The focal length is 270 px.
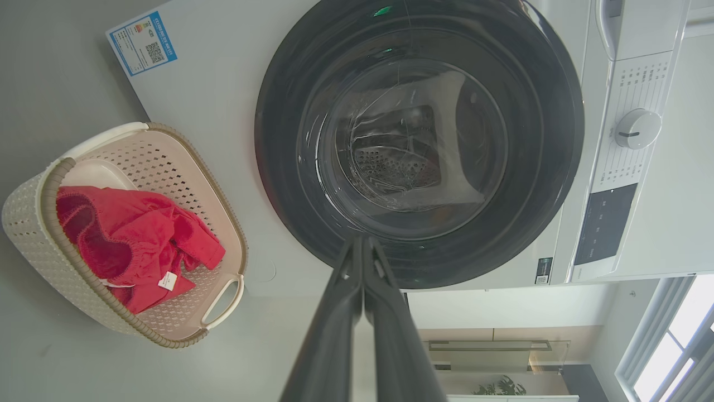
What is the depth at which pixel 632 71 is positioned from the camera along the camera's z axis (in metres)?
0.271

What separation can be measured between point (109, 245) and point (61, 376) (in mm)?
193

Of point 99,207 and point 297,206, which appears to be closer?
point 99,207

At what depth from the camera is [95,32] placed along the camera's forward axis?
0.369m

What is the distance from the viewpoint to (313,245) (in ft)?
1.509

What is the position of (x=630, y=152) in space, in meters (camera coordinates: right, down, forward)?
(0.332, -0.054, 0.320)

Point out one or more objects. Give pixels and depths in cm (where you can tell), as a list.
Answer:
- basket (33,234)
- clothes (129,240): 31.6 cm
- door (279,168)

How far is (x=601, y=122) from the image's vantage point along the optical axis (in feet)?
0.999

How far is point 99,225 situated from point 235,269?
191mm

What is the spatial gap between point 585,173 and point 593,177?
1.3 cm

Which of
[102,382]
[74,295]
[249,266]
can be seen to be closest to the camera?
[74,295]

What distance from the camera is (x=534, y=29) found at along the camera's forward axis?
0.267m

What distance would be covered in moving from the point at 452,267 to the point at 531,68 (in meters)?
0.287

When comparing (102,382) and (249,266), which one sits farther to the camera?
(249,266)

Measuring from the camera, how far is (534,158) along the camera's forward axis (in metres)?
0.339

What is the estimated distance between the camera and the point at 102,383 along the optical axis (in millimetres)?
366

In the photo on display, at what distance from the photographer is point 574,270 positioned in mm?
426

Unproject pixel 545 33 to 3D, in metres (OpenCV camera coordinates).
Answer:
(0.190, -0.163, 0.267)
